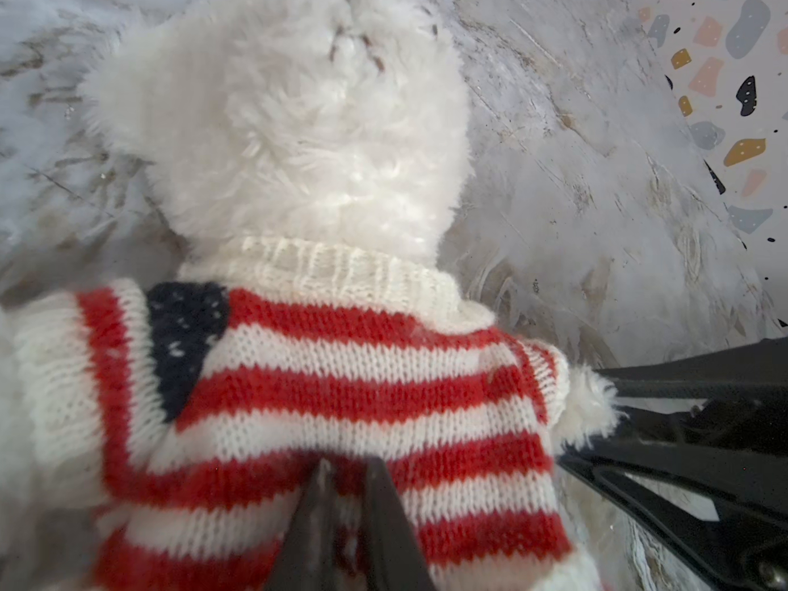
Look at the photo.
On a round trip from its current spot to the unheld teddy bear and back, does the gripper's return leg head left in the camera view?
No

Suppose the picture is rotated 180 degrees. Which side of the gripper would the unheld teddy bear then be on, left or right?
Right

